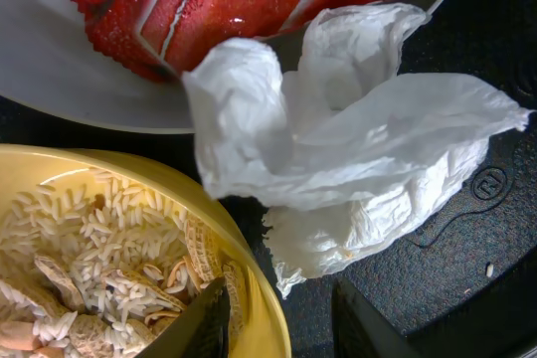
<question>The pale plate at [45, 85] would fall on which page of a book spread, left or right, if the image is printed mirrored?</question>
<answer>right</answer>
<question>In image pixel coordinates, with x growing rightward, does the crumpled white tissue at [363, 129] have a larger x value than the red wrapper at [193, 24]?</question>
<answer>yes</answer>
<question>For someone standing opposite the camera and facing it, is the red wrapper at [193, 24] to their right or left of the crumpled white tissue at [363, 129]?</question>
<answer>right</answer>
